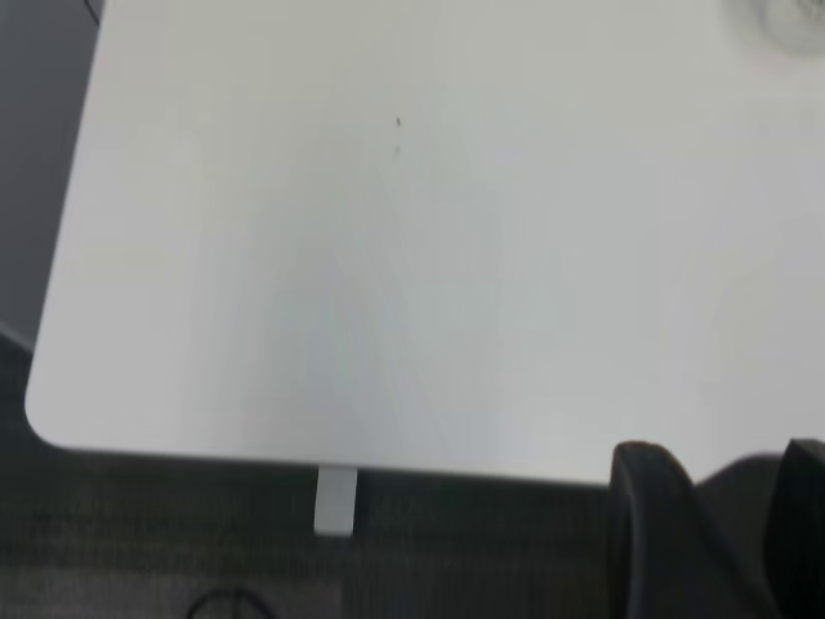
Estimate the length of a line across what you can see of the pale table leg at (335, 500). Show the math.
Real size ≈ 5.8 cm
Edge pixels: (317, 499), (355, 502)
Apparent size = √((355 − 317)² + (502 − 499)²) = 38 px
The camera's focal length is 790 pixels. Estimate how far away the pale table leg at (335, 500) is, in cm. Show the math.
Distance = focal length × real size ÷ apparent size = 790 × 5.8 ÷ 38 = 120.6 cm
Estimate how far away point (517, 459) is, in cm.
47.8
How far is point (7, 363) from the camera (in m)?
1.256
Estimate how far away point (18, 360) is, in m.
1.259
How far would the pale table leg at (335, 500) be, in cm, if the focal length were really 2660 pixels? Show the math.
Distance = focal length × real size ÷ apparent size = 2660 × 5.8 ÷ 38 = 406.0 cm
